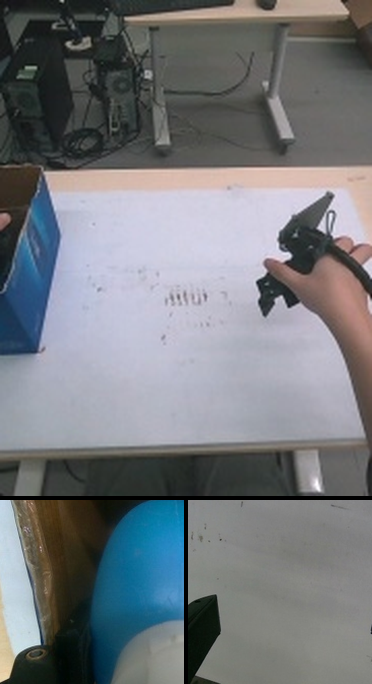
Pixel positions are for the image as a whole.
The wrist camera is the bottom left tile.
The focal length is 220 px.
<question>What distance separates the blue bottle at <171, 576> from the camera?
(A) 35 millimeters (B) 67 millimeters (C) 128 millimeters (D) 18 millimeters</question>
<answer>B</answer>
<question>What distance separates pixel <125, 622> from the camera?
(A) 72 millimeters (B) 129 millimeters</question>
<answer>A</answer>
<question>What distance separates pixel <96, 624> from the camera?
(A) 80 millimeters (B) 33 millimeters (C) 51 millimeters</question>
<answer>A</answer>
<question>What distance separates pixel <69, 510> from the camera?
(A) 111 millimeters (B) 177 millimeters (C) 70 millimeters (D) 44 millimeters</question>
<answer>A</answer>
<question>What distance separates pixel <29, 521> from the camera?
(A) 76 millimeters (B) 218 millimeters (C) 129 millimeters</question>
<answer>A</answer>
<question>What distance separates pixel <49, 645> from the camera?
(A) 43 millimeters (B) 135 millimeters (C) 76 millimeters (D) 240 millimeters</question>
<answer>C</answer>
